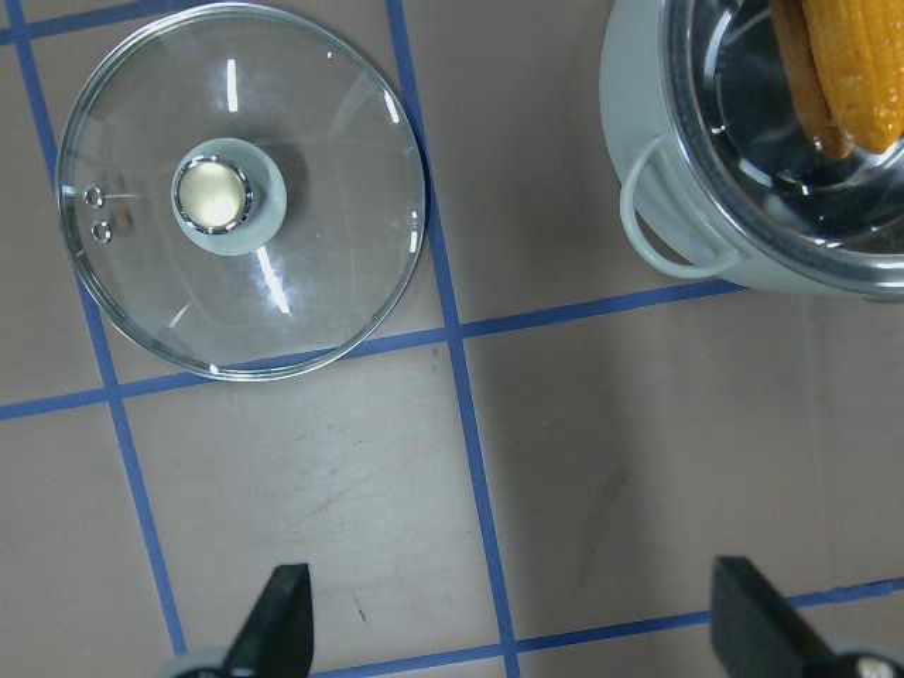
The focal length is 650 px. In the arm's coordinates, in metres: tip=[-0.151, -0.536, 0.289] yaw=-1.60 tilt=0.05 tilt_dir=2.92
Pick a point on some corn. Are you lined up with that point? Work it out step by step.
Corn: at (855, 34)
Where the gripper would land: (477, 361)
Error right in the picture ≈ 0.196 m
Error up in the picture ≈ 0.187 m
Picture right, in the arm's axes = (cos(yaw), sin(yaw)) = (cos(-1.60), sin(-1.60)) = (-0.029, -1.000)
Picture up, in the arm's axes = (-sin(yaw), cos(yaw)) = (1.000, -0.029)
Move = error right × picture right + error up × picture up = 0.196 × (-0.029, -1.000) + 0.187 × (1.000, -0.029) = (0.181, -0.201) m
Target = tip + move = (-0.151, -0.536) + (0.181, -0.201) = (0.030, -0.737) m
Distance to move = √(0.181² + (-0.201)²) = 0.270 m
Lined up (within 0.02 m)? 0.270 ≥ 0.02, so no
